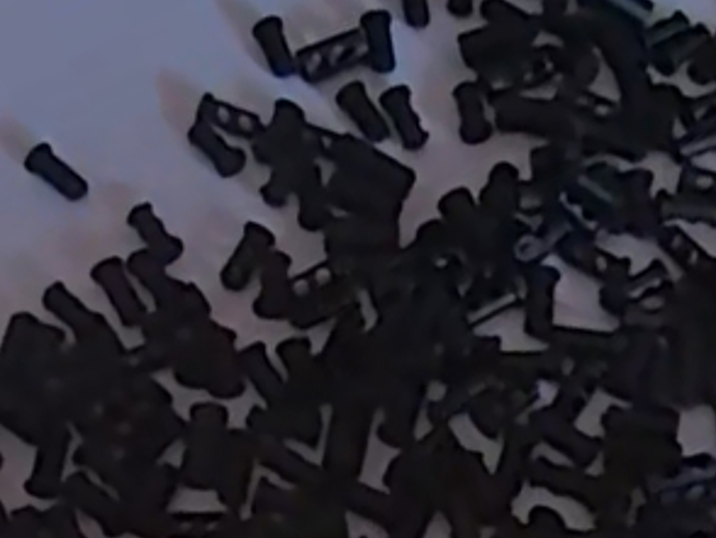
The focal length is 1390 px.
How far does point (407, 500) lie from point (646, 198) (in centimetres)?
9.6

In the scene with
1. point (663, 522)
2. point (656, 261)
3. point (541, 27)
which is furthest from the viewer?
point (541, 27)

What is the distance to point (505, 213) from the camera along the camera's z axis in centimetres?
33.3

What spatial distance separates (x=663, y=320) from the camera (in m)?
0.319

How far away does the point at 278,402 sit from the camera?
1.031ft

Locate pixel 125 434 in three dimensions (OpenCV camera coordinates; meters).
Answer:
(-0.052, 0.037, 0.309)

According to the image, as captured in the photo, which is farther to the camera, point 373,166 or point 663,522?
point 373,166

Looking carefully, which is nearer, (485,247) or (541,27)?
(485,247)

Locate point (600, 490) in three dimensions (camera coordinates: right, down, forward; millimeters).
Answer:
(52, 48, 301)

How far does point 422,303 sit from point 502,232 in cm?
2.7

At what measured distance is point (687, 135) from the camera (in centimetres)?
34.5

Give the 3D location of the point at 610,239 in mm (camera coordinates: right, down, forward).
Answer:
(60, -7, 329)

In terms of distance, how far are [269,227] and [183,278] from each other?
24 mm

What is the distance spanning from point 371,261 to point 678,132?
84 mm

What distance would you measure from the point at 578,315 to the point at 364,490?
6.6cm

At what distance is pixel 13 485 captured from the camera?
0.303m

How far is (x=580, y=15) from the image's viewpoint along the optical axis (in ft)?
1.190

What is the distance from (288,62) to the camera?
1.183 ft

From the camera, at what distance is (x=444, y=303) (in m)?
0.323

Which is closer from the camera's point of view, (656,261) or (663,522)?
(663,522)

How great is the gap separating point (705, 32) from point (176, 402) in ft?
0.547

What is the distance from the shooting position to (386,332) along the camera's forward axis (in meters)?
0.320

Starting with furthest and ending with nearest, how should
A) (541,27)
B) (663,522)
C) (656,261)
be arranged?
(541,27), (656,261), (663,522)
